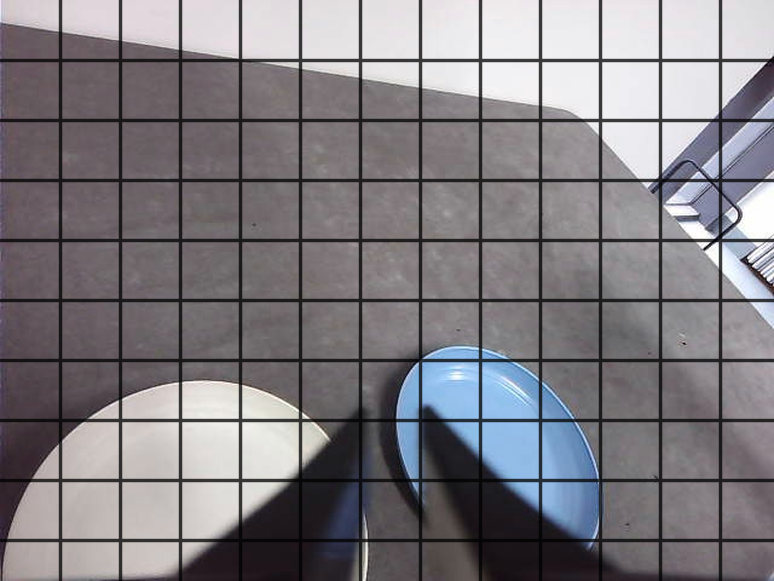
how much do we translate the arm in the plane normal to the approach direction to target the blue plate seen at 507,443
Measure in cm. right: 9.9; down: 23.1
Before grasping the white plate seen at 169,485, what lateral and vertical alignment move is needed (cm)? left: 14.6; down: 16.9
